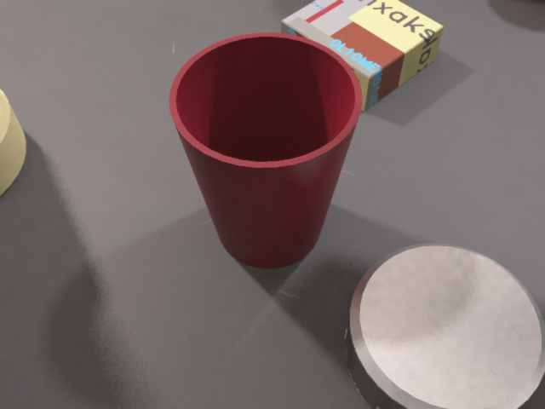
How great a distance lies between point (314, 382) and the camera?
0.284 metres

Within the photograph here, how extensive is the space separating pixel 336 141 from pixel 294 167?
0.069ft

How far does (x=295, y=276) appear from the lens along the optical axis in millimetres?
318

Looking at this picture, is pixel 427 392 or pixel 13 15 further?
pixel 13 15

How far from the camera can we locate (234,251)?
316 mm

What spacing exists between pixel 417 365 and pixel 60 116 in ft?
0.880

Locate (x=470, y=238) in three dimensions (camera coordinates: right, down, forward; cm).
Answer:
(10.7, 1.8, 33.1)

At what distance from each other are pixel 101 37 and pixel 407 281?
28.7 centimetres

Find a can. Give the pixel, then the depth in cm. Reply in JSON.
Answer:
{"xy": [444, 332], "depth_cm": 26.1}

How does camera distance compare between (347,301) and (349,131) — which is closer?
(349,131)

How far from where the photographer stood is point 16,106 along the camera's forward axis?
0.396 metres

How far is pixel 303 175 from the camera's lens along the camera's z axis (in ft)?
0.810

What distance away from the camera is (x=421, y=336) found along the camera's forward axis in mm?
260

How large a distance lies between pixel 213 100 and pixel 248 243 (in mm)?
71

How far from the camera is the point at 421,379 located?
0.816 feet

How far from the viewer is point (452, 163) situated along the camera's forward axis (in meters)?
0.363

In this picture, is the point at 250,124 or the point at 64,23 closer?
the point at 250,124

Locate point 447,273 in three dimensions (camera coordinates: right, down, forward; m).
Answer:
(0.079, 0.032, 0.278)
